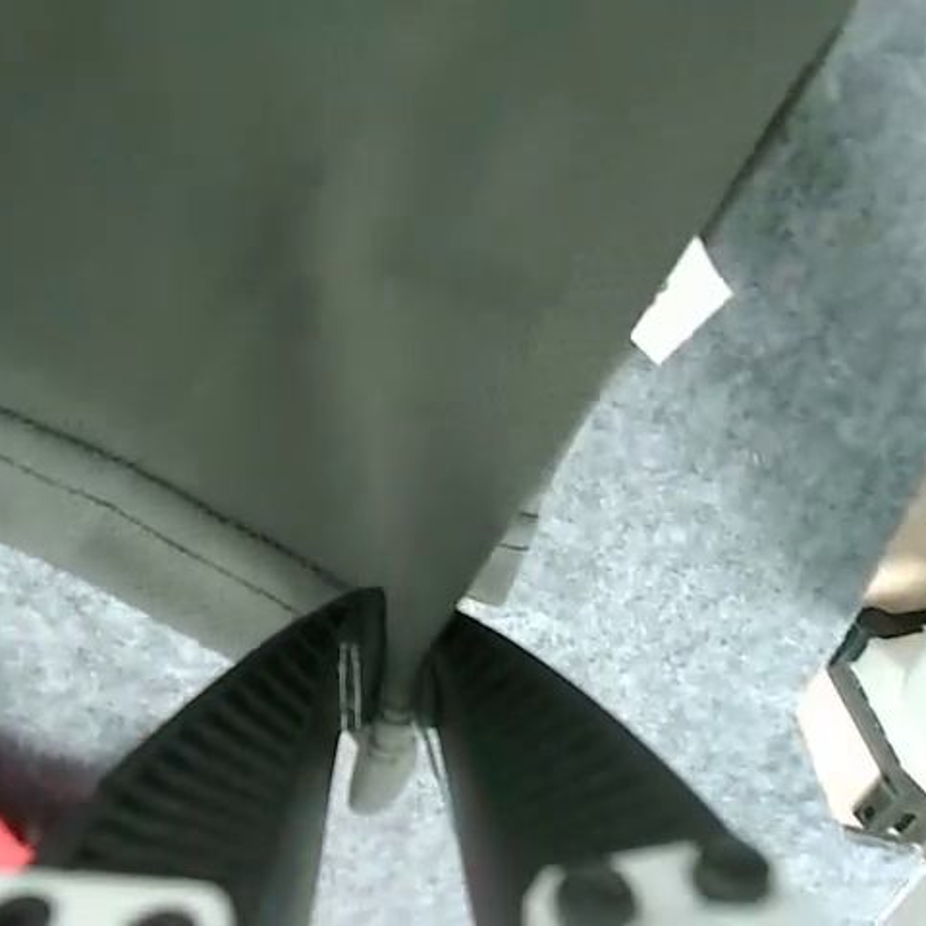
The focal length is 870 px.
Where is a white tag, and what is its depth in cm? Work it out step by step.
Location: (697, 290)
Edges: (636, 344), (713, 267)
Size in pixels = sqrt((713 - 636)^2 + (344 - 267)^2) = 109 px
Real size: about 2.0 cm
Depth = focal length * real size / size in pixels = 870 * 2.0 / 109 = 16.0 cm
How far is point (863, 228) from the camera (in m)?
0.17
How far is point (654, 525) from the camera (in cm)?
18.7
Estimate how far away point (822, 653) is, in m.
0.21
